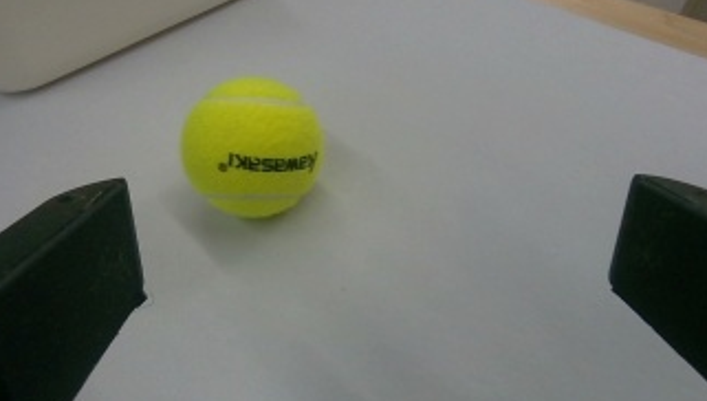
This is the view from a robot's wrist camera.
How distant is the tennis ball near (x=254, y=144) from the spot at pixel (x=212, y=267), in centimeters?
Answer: 6.4
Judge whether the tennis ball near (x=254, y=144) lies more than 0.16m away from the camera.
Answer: yes
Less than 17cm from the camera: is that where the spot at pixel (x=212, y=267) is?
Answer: no
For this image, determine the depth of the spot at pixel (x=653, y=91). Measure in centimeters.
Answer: 30.3
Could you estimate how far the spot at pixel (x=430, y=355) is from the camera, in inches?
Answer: 7.5
